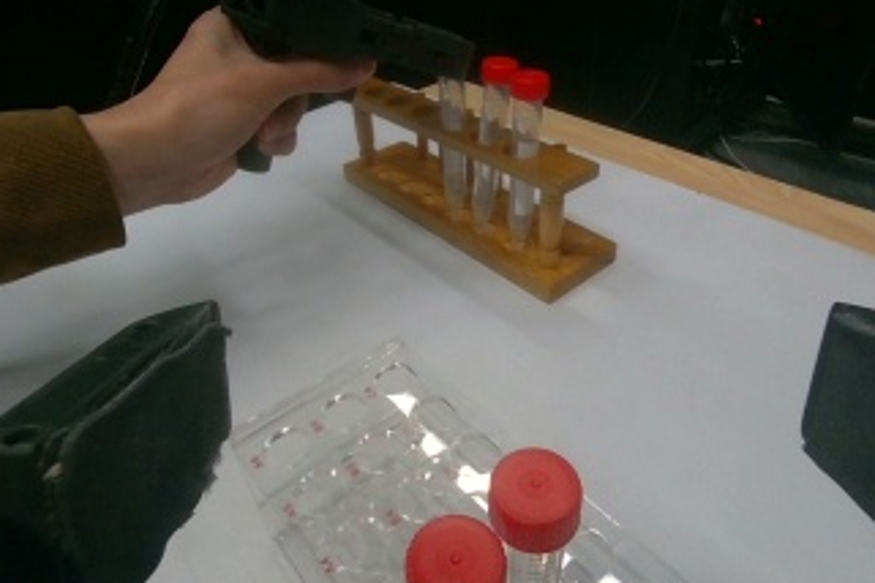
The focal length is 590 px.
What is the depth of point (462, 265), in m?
0.413
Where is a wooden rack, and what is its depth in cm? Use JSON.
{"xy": [396, 172], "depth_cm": 49.8}
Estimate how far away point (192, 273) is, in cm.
42.3
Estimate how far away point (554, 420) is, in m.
0.303
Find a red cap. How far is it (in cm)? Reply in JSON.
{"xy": [456, 559], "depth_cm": 11.9}
